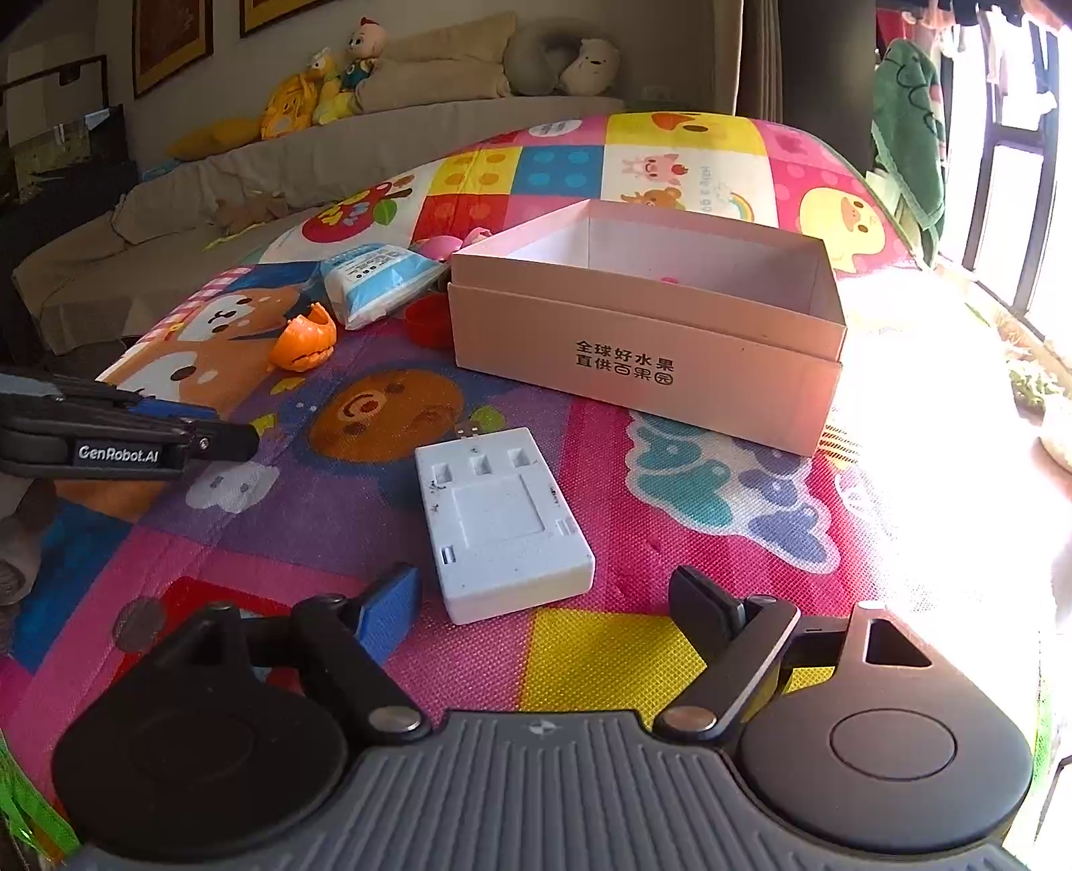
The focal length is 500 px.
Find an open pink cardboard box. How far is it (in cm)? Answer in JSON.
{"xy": [642, 362], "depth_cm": 22.7}
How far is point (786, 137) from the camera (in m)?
0.499
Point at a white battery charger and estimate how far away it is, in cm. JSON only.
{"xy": [503, 528], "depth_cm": 16.3}
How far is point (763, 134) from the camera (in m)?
0.505
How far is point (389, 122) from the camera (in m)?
1.141
